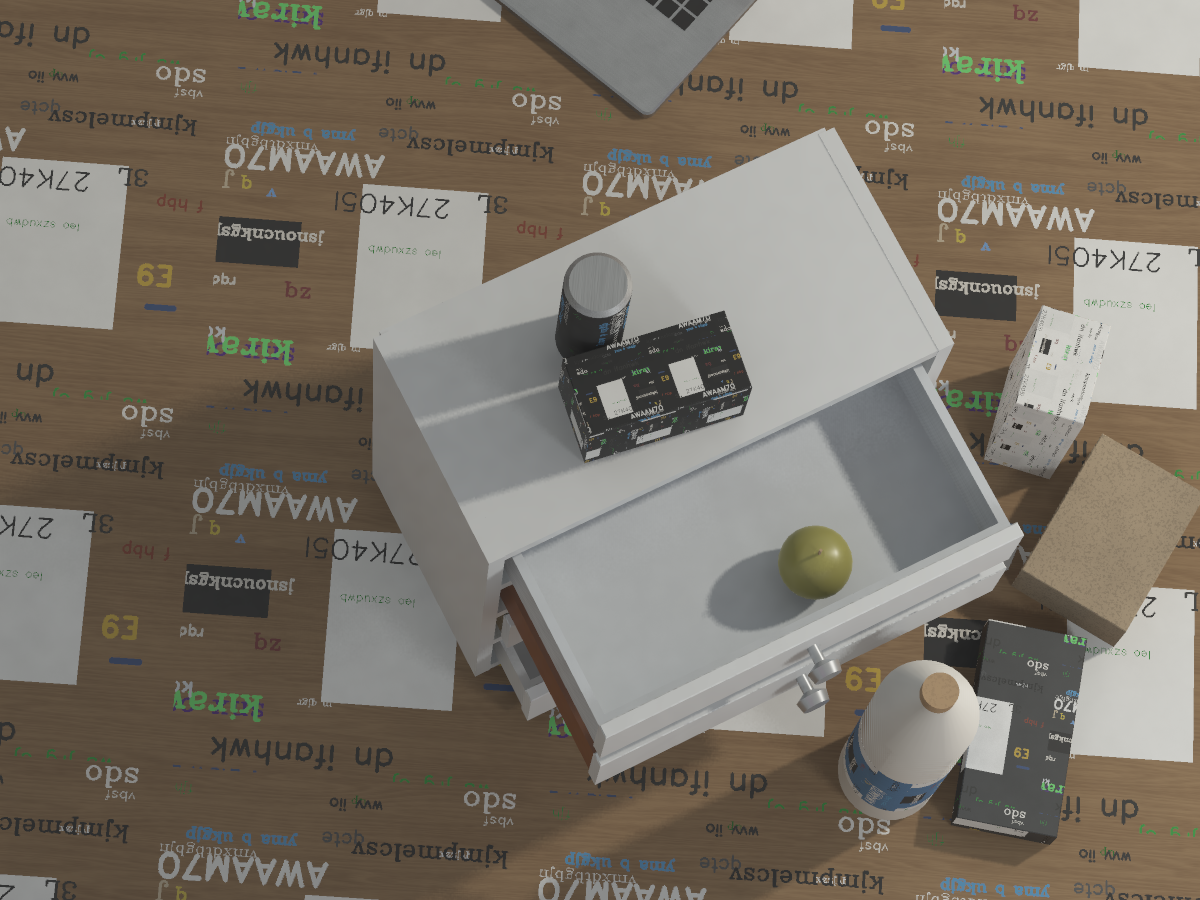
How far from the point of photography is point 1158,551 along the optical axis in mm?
3221

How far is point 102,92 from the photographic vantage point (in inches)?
131.74

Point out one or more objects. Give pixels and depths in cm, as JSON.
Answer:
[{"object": "bottle", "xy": [908, 739], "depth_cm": 295.5}]

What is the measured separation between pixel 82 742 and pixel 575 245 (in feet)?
2.125

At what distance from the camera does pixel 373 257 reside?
3316 millimetres

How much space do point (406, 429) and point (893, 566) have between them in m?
0.410

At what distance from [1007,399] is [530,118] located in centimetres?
51.6

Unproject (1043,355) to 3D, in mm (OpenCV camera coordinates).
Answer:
(383, -82, 3148)

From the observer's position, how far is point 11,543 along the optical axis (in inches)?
126.66

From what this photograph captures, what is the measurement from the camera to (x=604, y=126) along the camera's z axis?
3.367 meters

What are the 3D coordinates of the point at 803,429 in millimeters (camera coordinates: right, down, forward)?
(167, -17, 2986)

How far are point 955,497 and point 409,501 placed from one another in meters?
0.471

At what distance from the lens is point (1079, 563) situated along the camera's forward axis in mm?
3213

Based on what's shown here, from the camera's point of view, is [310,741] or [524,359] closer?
[524,359]

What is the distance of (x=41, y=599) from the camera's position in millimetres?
3204

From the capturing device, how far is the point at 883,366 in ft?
9.553

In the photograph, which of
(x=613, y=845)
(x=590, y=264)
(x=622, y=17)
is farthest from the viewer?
(x=622, y=17)

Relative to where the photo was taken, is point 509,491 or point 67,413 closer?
point 509,491
